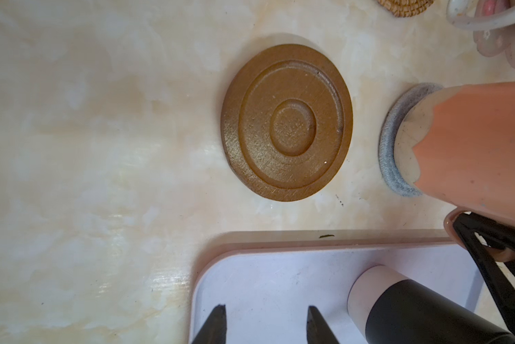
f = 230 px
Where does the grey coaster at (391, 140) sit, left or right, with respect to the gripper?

right

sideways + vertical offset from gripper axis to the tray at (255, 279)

left by 0.3 inches and down by 2.8 inches

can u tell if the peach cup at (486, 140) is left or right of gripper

right

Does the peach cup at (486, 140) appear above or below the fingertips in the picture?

above

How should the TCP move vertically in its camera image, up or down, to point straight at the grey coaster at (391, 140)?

up

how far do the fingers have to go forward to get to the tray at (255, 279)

3.3 inches

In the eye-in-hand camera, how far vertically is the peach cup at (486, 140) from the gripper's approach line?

up by 1.8 inches

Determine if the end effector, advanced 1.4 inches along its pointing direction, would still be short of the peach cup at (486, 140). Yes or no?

yes

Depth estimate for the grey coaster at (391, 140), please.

8.6 inches

